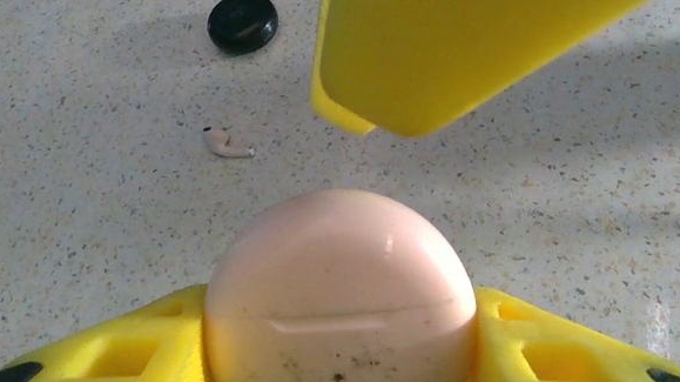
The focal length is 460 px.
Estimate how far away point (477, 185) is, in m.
0.24
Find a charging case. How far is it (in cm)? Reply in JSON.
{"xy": [341, 315], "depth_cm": 7.1}
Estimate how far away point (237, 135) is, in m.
0.28
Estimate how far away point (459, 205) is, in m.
0.24
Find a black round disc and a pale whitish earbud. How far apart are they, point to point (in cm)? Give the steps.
Black round disc: at (242, 21), depth ≈ 30.7 cm
Pale whitish earbud: at (223, 146), depth ≈ 27.4 cm
Difference across the image ≈ 8.4 cm
Depth difference = 30.7 - 27.4 = 3.3 cm
Total distance = sqrt(difference across the image^2 + depth difference^2) = sqrt(8.4^2 + 3.3^2) = 9.0 cm
